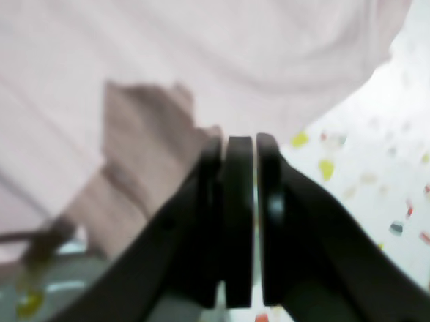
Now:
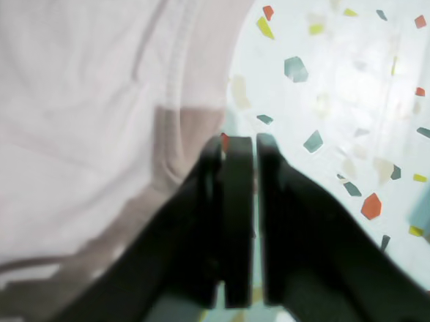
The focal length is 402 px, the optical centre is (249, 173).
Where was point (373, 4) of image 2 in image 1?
out of view
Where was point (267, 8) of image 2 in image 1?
out of view
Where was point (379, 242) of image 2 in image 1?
out of view
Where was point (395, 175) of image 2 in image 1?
out of view
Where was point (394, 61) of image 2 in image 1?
out of view
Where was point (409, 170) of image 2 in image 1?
out of view
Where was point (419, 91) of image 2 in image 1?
out of view
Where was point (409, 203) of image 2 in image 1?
out of view
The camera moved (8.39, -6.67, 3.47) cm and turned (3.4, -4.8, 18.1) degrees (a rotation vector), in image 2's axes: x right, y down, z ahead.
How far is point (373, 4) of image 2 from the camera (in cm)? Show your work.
Match in image 1: out of view, so can't triangulate
Depth ≈ 24.1 cm
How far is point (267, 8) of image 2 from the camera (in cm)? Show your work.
Match in image 1: out of view, so can't triangulate
Depth ≈ 21.9 cm
